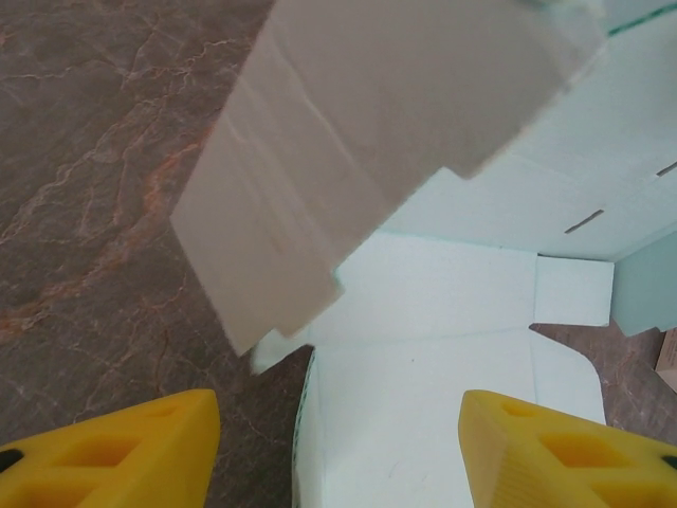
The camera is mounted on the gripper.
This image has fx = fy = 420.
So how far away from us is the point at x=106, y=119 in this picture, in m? 0.192 m.
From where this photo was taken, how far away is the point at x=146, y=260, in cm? 17.8 cm.
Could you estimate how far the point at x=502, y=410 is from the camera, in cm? 7.9 cm.
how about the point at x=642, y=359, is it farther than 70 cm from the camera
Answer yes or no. No.
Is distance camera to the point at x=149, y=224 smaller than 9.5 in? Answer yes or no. Yes.
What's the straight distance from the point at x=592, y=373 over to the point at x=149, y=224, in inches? 10.1 in.
